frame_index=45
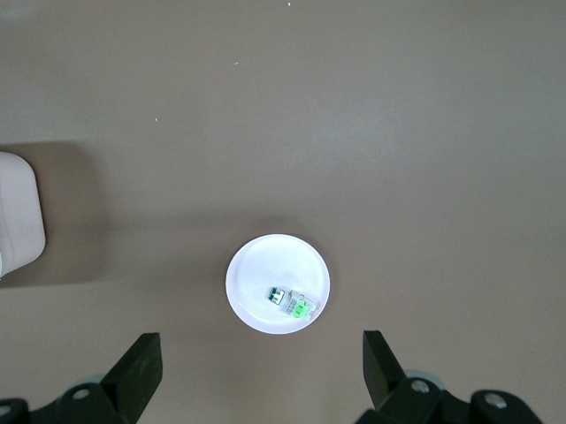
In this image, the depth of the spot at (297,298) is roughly 23.6 inches.
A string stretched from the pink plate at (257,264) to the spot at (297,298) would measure 3.6 inches.
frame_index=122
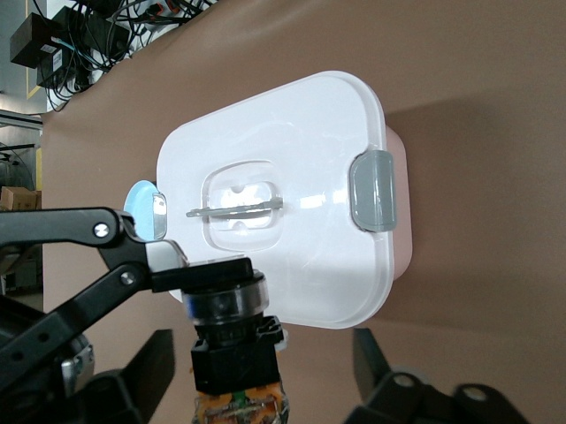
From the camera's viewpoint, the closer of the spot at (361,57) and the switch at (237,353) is the switch at (237,353).
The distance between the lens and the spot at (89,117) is 38.1 inches.
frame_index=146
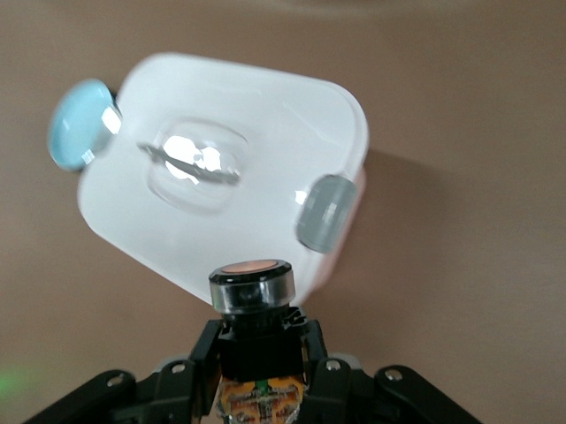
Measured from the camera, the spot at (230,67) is 14.4 inches away.
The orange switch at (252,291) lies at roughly 4.9 inches from the camera.
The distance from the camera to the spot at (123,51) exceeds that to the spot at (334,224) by 16.1 inches.
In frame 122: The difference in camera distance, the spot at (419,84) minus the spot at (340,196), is 4.4 inches.
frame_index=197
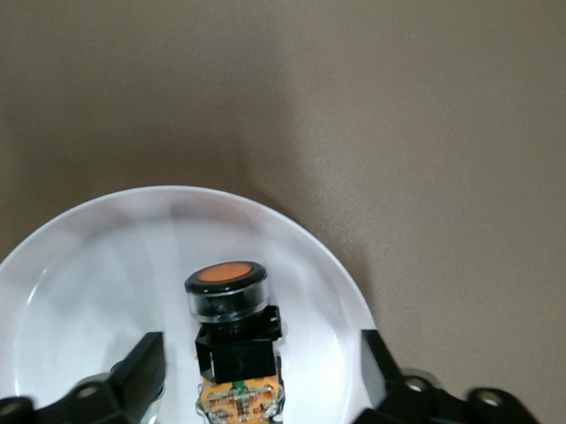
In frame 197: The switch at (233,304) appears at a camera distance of 4.9 inches.
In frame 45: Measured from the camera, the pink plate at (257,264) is 23.8 inches away.
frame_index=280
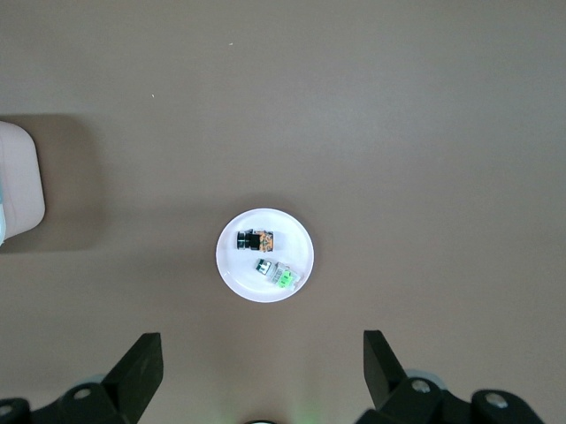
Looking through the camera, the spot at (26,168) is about 23.0 inches away.
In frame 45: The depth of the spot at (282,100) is 22.7 inches.
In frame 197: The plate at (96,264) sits 5.9 inches from the camera.
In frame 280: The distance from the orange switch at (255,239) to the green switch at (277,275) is 3.1 inches.
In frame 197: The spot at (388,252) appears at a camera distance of 6.5 inches.
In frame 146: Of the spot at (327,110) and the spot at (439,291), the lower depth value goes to the spot at (327,110).
